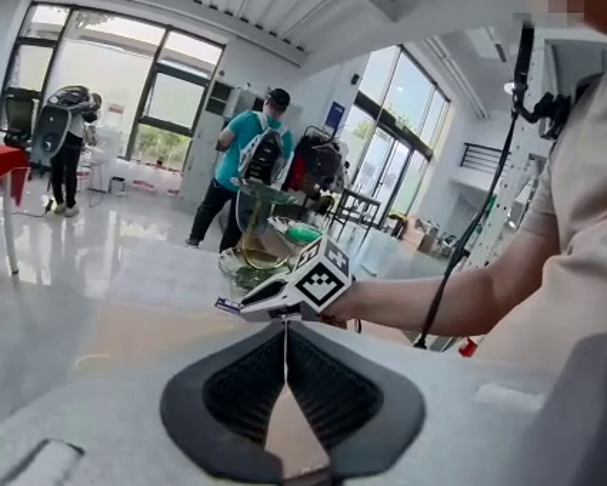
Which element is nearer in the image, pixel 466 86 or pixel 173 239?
pixel 173 239

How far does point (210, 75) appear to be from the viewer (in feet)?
8.40

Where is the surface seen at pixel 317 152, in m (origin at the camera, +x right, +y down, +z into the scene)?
(0.224, -1.348, 3.041)

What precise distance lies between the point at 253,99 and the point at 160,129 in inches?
61.47

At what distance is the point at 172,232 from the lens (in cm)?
214.8

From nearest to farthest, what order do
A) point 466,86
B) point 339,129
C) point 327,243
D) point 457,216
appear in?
point 327,243, point 339,129, point 466,86, point 457,216

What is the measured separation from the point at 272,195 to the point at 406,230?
568.3cm

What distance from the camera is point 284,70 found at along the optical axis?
9.016 ft

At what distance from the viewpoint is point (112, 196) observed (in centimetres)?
223.1

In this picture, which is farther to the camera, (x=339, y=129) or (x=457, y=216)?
(x=457, y=216)

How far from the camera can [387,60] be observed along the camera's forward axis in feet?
11.84

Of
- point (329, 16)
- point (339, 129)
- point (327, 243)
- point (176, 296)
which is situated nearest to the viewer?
point (327, 243)

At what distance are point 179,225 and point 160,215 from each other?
335 millimetres

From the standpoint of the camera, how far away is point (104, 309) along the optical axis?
313 mm

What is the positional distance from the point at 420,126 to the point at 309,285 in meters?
6.20

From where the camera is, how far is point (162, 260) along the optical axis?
0.52 meters

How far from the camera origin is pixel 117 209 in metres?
2.03

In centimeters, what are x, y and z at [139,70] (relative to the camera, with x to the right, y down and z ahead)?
(-238.3, -246.0, 204.4)

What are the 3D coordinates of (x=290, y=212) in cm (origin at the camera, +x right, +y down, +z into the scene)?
(-21.4, -51.2, 356.9)

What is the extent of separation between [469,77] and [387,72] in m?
2.33

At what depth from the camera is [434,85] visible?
4406 millimetres

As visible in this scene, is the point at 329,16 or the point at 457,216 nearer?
the point at 329,16

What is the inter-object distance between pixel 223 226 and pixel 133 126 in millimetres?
2119
